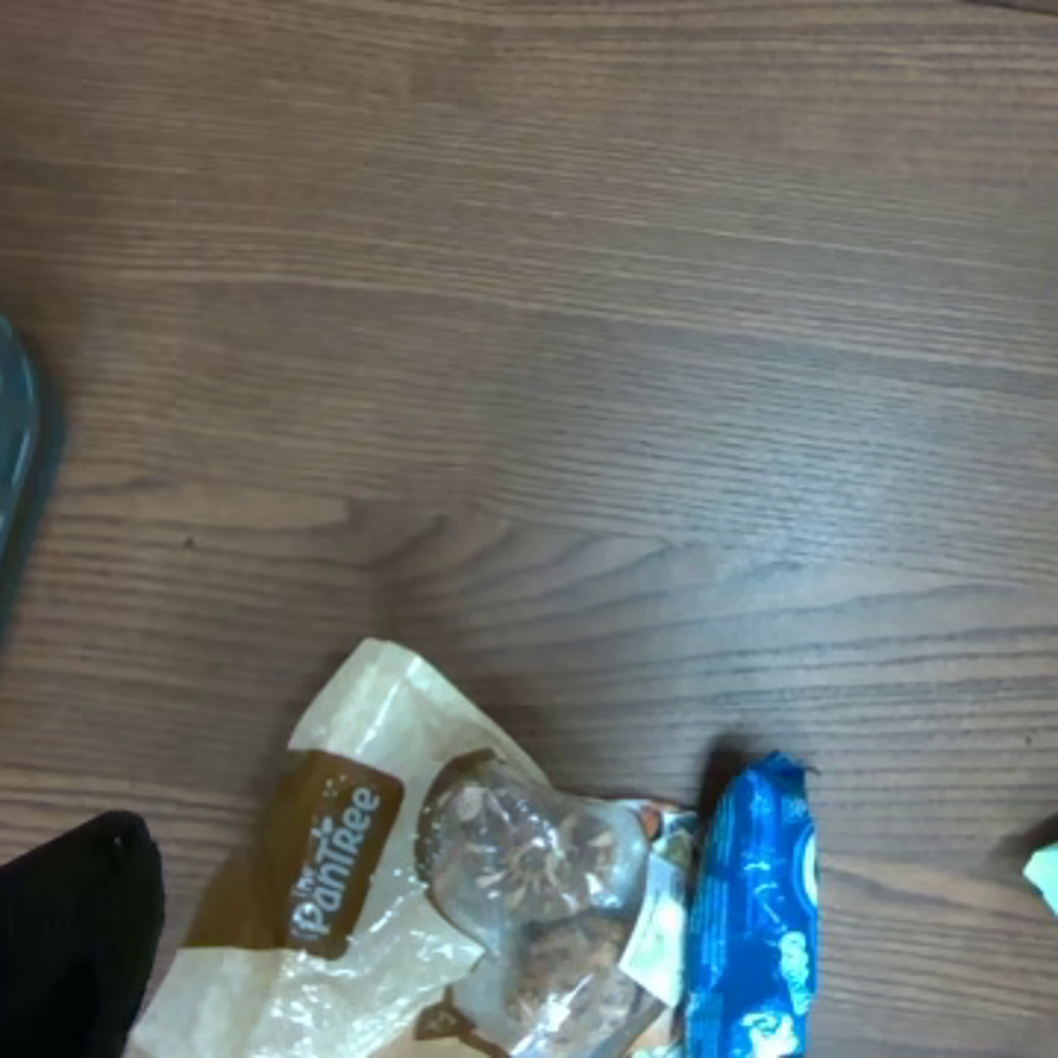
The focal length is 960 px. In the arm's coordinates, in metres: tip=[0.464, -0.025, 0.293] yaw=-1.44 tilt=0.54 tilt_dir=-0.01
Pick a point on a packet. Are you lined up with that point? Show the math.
Packet: at (442, 921)
Going straight down, the gripper lands at: (587, 669)
Error right in the image ≈ -0.052 m
Error up in the image ≈ -0.090 m
Image right, in the arm's axes = (cos(yaw), sin(yaw)) = (cos(-1.44), sin(-1.44)) = (0.130, -0.991)
Image up, in the arm's axes = (-sin(yaw), cos(yaw)) = (0.991, 0.130)
Move = error right × image right + error up × image up = -0.052 × (0.130, -0.991) + (-0.090) × (0.991, 0.130) = (-0.096, 0.040) m
New position = tip + move = (0.464, -0.025) + (-0.096, 0.040) = (0.368, 0.015) m
Distance to move = √((-0.096)² + 0.040²) = 0.104 m
Lined up (within 0.02 m)? 0.104 ≥ 0.02, so no
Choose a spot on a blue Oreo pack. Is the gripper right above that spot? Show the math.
Blue Oreo pack: at (753, 906)
Going straight down, the gripper lands at: (587, 669)
Error right in the image ≈ 0.062 m
Error up in the image ≈ -0.083 m
Image right, in the arm's axes = (cos(yaw), sin(yaw)) = (cos(-1.44), sin(-1.44)) = (0.130, -0.991)
Image up, in the arm's axes = (-sin(yaw), cos(yaw)) = (0.991, 0.130)
Move = error right × image right + error up × image up = 0.062 × (0.130, -0.991) + (-0.083) × (0.991, 0.130) = (-0.074, -0.072) m
New position = tip + move = (0.464, -0.025) + (-0.074, -0.072) = (0.390, -0.097) m
Distance to move = √((-0.074)² + (-0.072)²) = 0.103 m
Lined up (within 0.02 m)? 0.103 ≥ 0.02, so no
